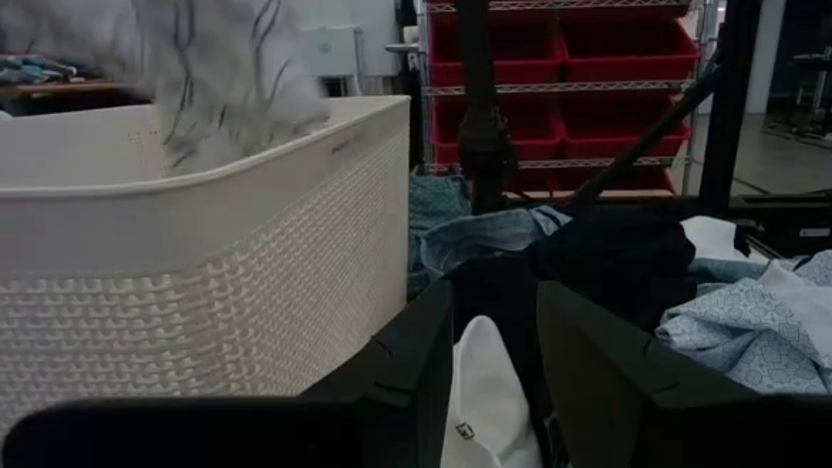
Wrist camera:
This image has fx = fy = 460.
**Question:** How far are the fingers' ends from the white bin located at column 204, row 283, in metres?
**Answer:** 0.095

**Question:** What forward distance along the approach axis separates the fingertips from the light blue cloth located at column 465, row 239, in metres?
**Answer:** 0.348

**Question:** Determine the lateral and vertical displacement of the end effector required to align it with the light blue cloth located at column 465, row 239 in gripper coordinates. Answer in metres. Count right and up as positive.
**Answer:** (-0.004, -0.123)

